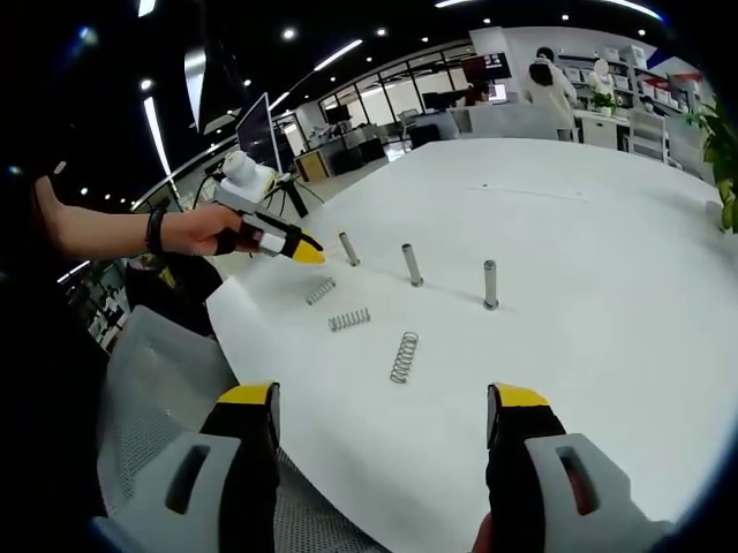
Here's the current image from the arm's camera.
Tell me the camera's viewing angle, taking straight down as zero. Approximately 56 degrees
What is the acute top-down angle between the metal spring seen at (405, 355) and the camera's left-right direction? Approximately 68 degrees
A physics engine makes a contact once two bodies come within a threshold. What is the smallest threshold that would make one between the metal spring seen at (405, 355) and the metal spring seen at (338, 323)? Approximately 5.7 centimeters
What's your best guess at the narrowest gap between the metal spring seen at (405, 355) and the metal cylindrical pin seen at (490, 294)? Approximately 8.0 centimeters
